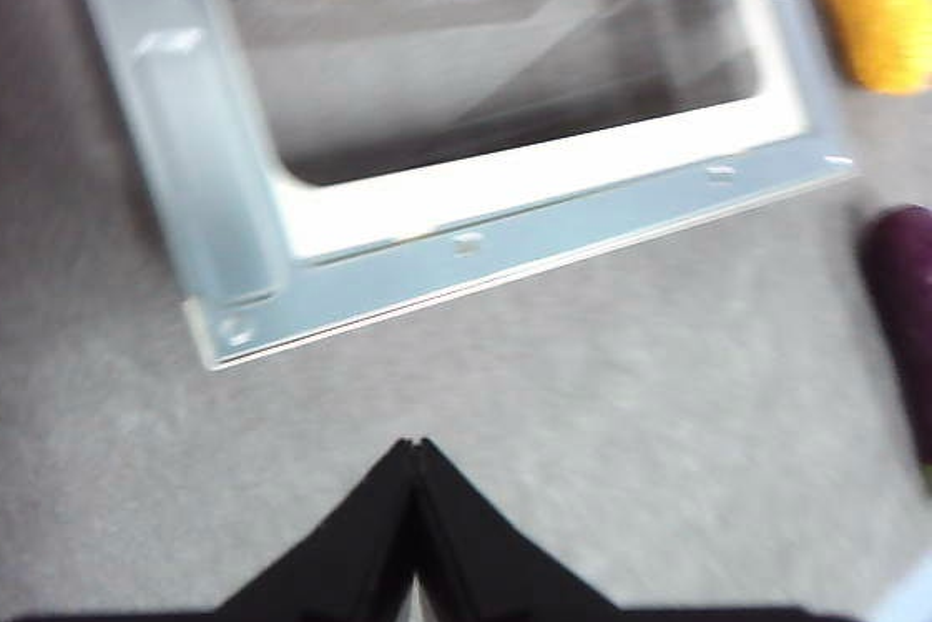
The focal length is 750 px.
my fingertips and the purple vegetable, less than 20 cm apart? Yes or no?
No
